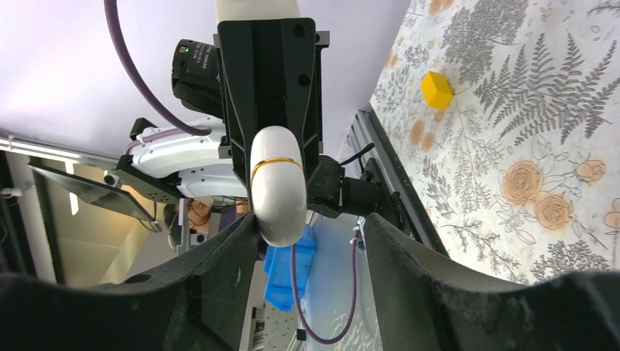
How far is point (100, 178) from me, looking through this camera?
81.2 cm
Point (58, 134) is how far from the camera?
79.6 cm
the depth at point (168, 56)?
69.7 cm
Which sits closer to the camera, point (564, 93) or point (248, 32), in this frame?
point (248, 32)
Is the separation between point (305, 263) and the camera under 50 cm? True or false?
false
